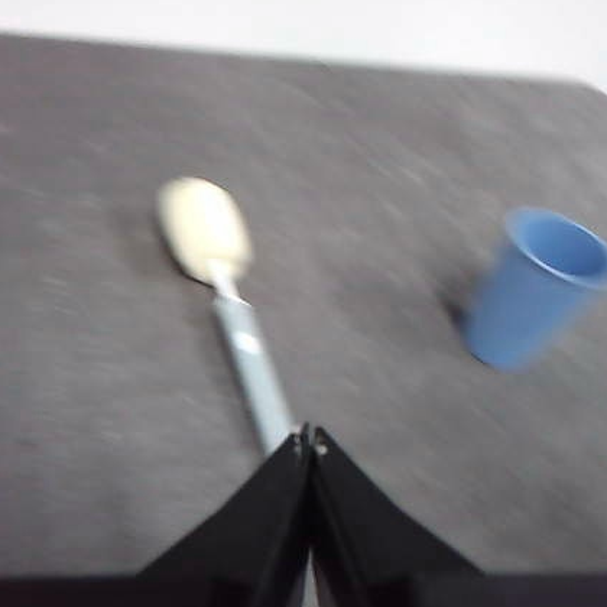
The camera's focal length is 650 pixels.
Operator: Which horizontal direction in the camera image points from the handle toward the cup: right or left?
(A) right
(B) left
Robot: A
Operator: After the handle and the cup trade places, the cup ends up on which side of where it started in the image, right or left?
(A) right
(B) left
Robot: B
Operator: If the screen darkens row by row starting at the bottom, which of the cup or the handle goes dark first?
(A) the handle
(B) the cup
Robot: A
